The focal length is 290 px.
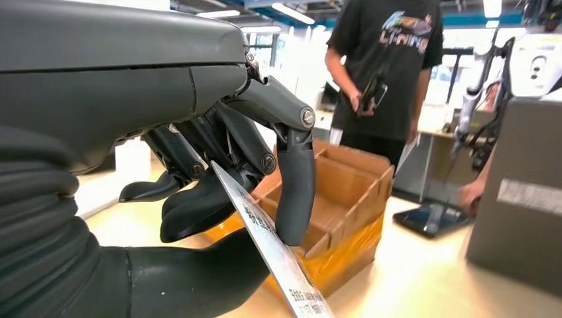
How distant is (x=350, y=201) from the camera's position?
0.357 meters

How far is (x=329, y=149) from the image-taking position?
378 millimetres
